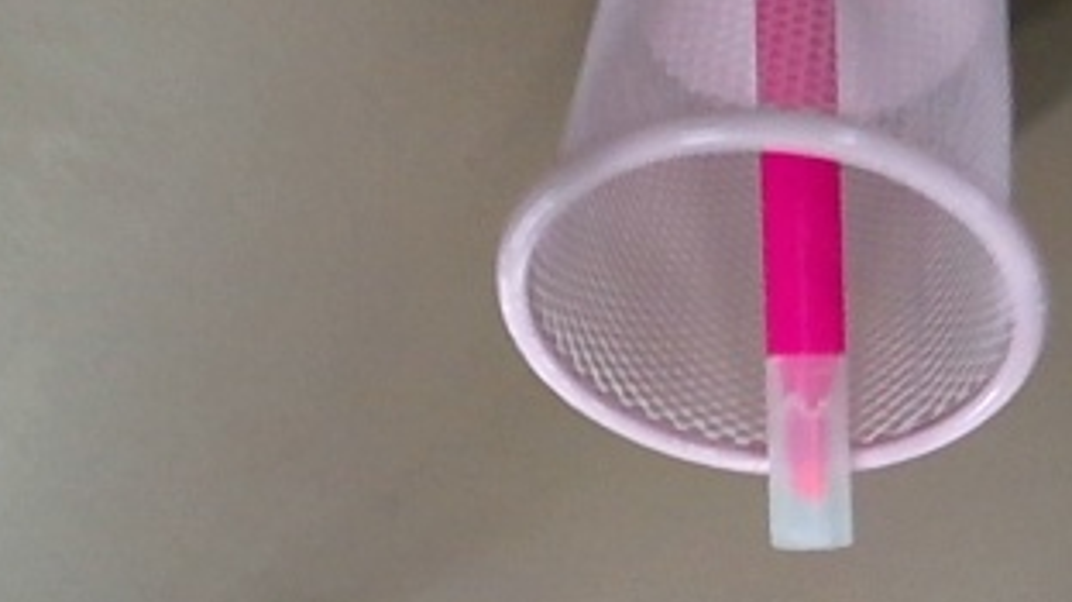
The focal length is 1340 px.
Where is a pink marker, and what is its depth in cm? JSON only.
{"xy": [798, 184], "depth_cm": 22.9}
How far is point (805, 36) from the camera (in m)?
0.196
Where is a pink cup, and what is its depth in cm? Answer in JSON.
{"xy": [644, 80], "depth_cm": 20.1}
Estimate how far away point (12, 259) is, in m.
0.393
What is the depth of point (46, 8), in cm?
31.0
